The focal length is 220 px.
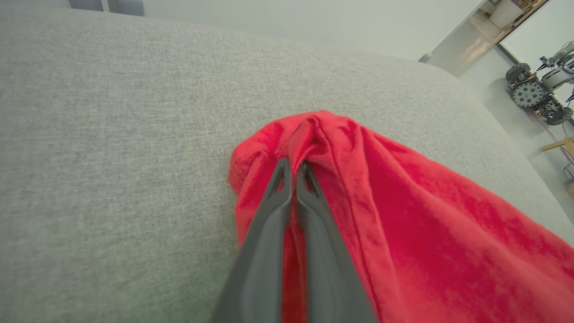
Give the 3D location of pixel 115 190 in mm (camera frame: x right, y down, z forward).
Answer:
(-82, 17, 102)

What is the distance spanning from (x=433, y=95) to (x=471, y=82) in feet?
6.73

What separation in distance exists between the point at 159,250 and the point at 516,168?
42.8cm

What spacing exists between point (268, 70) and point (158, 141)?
0.12 metres

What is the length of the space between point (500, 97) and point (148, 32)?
8.707 feet

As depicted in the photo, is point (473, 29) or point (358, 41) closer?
point (358, 41)

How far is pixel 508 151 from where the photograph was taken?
0.32 meters

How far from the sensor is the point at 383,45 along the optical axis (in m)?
0.72

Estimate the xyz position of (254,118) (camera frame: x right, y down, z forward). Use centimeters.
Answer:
(-2.3, -2.6, 15.6)

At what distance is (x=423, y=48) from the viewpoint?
800 mm

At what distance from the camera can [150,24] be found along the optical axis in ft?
0.60

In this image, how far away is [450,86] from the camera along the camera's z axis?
14.39 inches

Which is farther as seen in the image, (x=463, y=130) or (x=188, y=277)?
(x=463, y=130)

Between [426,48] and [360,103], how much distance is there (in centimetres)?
82.1

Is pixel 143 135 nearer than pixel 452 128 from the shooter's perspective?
Yes

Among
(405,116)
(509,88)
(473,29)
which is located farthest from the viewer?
(473,29)

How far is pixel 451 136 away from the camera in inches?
10.20

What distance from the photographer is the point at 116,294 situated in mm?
84

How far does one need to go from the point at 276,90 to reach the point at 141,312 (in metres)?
0.16

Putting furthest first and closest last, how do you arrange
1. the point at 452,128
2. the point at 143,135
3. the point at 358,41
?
the point at 358,41 > the point at 452,128 > the point at 143,135

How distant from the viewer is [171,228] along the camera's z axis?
0.10 metres

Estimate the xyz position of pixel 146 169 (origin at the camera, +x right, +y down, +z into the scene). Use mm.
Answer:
(-72, 7, 112)

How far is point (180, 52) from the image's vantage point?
0.17m
